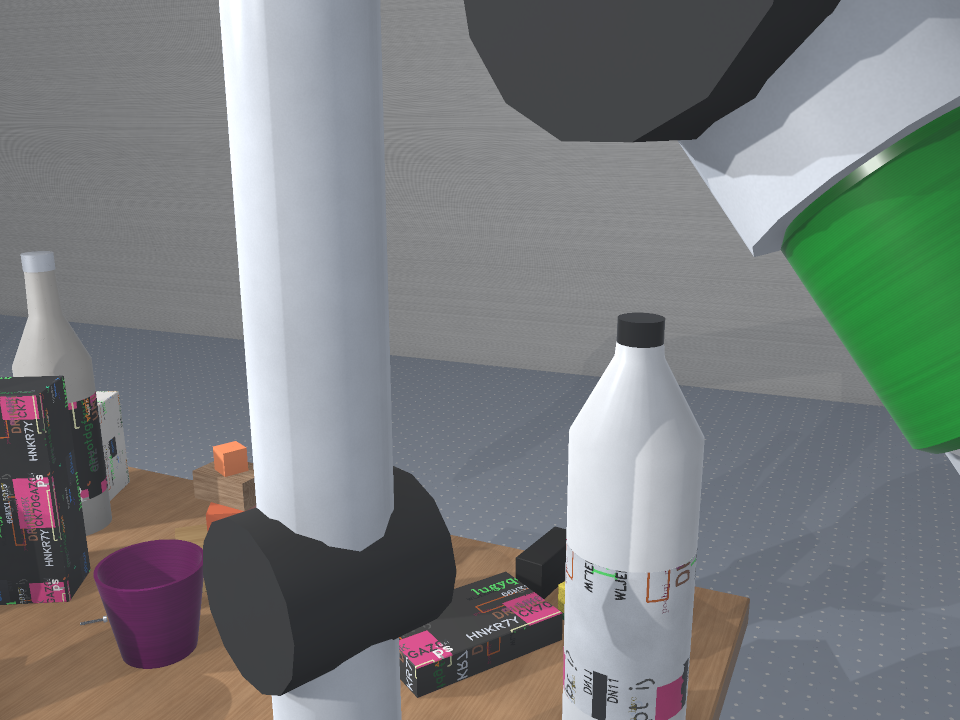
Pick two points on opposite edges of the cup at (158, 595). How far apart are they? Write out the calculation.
True span ≈ 10.8 cm
Edge pixels: (141, 542), (180, 660)
Apparent span = √((180 - 141)² + (660 - 542)²) = 124 px
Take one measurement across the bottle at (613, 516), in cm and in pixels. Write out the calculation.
True span ≈ 8.4 cm
Edge pixels: (567, 515), (698, 518)
Apparent span = √((698 - 567)² + (518 - 515)²) = 131 px
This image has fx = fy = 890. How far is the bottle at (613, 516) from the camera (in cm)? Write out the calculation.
Distance from the camera = focal length · true span / apparent span = 890 · 8.4 / 131 = 57.1 cm
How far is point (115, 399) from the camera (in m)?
1.05
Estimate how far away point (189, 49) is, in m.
4.21
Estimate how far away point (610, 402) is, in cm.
55.7
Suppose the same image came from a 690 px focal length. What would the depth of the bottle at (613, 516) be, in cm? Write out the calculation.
Distance from the camera = focal length · true span / apparent span = 690 · 8.4 / 131 = 44.2 cm
